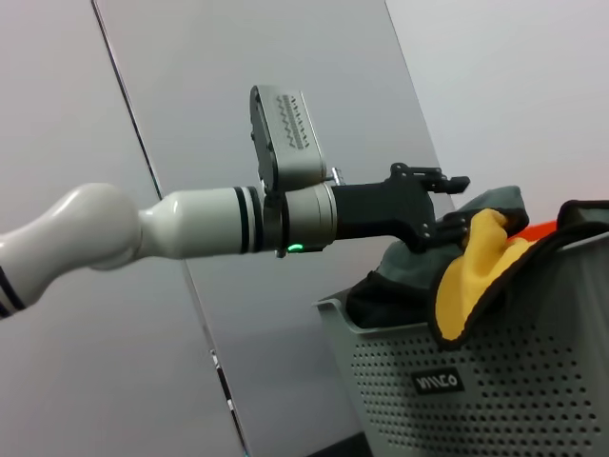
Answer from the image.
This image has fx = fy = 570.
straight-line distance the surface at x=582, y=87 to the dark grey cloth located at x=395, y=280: 307 mm.
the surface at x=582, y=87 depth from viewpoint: 634 mm.
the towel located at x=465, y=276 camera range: 428 mm.
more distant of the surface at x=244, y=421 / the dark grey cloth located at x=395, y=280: The surface at x=244, y=421.
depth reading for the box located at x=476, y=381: 488 mm.
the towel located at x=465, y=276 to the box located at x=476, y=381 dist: 113 mm.
